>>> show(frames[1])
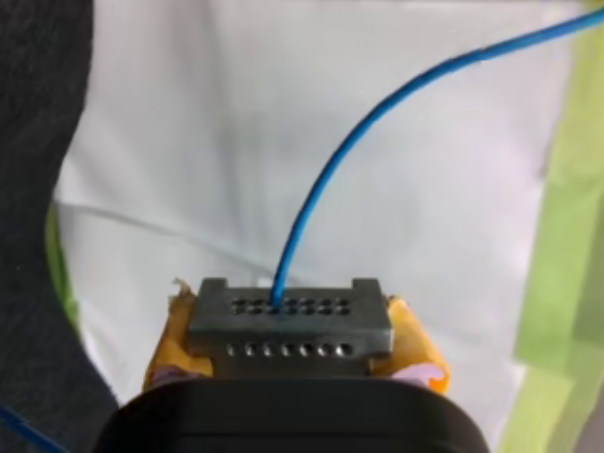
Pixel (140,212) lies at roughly 0.453 m from the camera.
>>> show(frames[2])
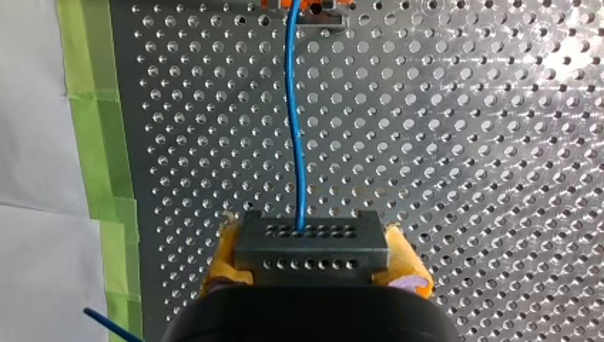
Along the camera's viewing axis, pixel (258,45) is 0.353 m out.
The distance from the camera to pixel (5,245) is 0.467 m.
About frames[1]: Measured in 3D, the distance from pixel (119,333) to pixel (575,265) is 0.388 m.
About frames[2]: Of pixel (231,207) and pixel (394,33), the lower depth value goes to pixel (394,33).
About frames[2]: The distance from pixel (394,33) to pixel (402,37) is 0.007 m.
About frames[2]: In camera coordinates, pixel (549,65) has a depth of 0.324 m.
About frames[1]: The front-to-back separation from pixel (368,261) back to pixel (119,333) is 0.150 m.
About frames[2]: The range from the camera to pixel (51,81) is 0.393 m.
